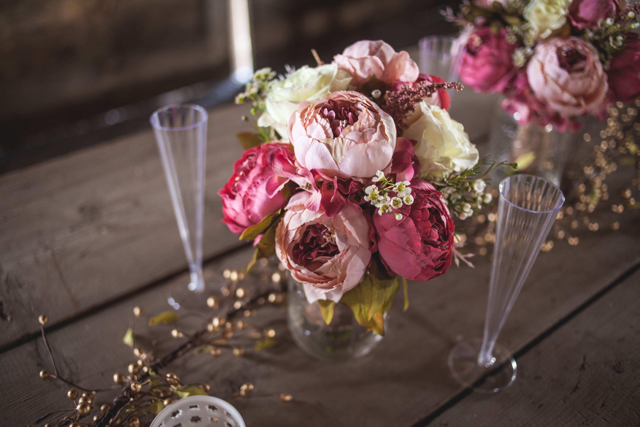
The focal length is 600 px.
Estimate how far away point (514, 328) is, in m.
0.636
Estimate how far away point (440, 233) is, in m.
0.460
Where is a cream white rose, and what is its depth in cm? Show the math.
Location: (300, 92)
Edges: (258, 121), (341, 70)
Size in the image = √((341 − 258)² + (121 − 70)²) = 97 px
True size ≈ 8.2 cm
Depth = focal length × true size / size in the image = 600 × 8.2 / 97 = 50.7 cm
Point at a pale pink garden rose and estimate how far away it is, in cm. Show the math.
Location: (323, 248)
Edges: (289, 201), (353, 287)
Size in the image = √((353 − 289)² + (287 − 201)²) = 107 px
True size ≈ 8.3 cm
Depth = focal length × true size / size in the image = 600 × 8.3 / 107 = 46.5 cm
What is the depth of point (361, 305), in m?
0.492
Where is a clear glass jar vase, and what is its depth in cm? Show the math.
Location: (327, 335)
Edges: (289, 308), (368, 351)
Size in the image = √((368 − 289)² + (351 − 308)²) = 90 px
True size ≈ 8.9 cm
Depth = focal length × true size / size in the image = 600 × 8.9 / 90 = 59.3 cm
